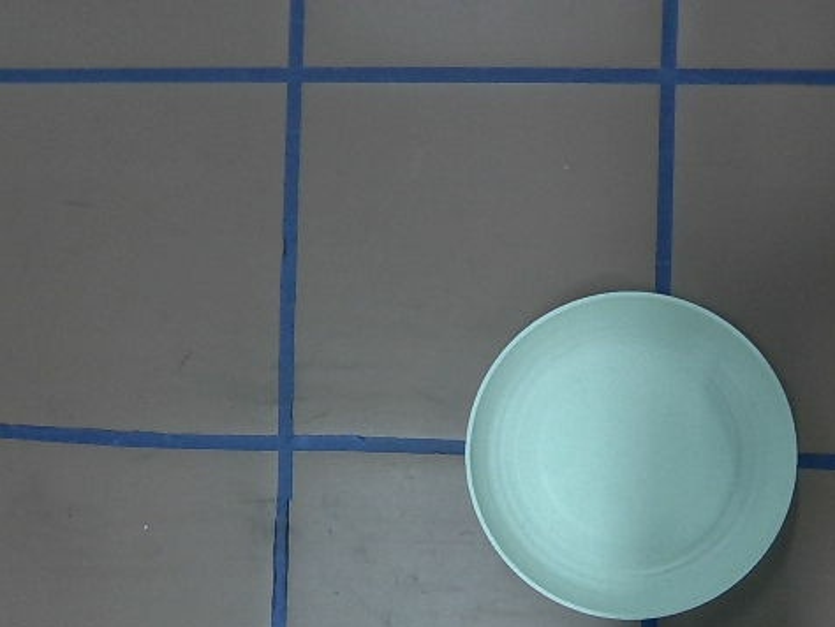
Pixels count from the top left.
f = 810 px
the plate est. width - 20.0 centimeters
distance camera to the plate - 51.9 centimeters
